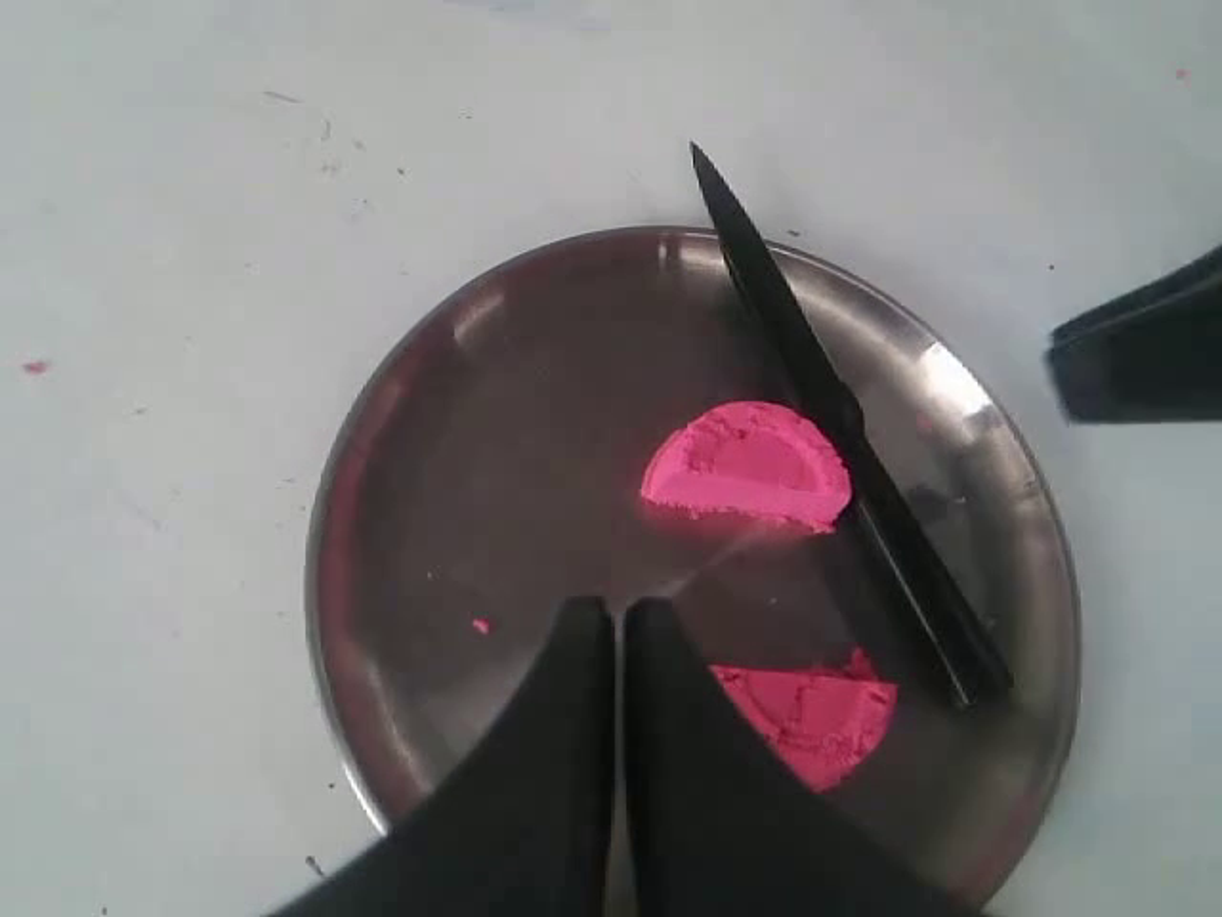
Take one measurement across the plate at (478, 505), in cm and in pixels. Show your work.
True size: about 26.4 cm
Edges: (318, 501), (1076, 594)
Size in pixels = sqrt((1076 - 318)^2 + (594 - 501)^2) = 764 px
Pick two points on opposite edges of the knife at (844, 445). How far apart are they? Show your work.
True size: about 22.4 cm
Edges: (701, 191), (988, 698)
Size in pixels = sqrt((988 - 701)^2 + (698 - 191)^2) = 583 px
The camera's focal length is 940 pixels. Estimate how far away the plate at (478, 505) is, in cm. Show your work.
Distance from the camera = focal length * true size / size in pixels = 940 * 26.4 / 764 = 32.5 cm
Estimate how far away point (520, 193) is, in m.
0.388
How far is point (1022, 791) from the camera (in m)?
0.305
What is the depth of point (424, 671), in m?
0.302
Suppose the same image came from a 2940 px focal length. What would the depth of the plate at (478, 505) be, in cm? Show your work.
Distance from the camera = focal length * true size / size in pixels = 2940 * 26.4 / 764 = 101.6 cm
